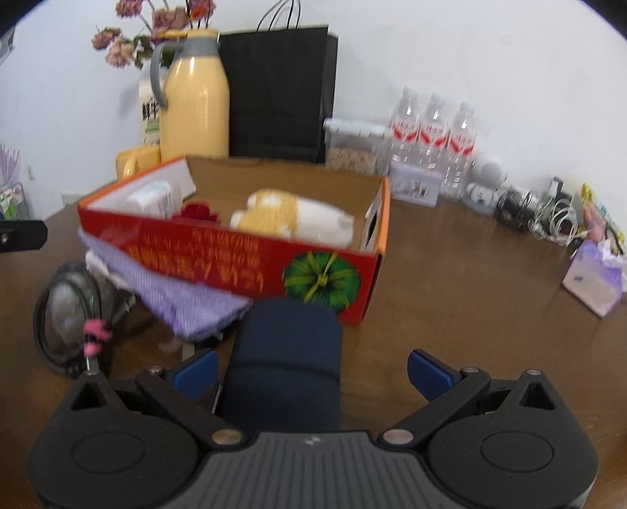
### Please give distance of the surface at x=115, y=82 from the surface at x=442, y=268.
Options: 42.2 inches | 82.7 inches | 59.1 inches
42.2 inches

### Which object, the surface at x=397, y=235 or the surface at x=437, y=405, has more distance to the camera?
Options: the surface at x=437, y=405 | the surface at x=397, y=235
the surface at x=397, y=235

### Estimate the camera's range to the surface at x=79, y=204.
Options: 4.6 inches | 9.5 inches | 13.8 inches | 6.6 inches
9.5 inches

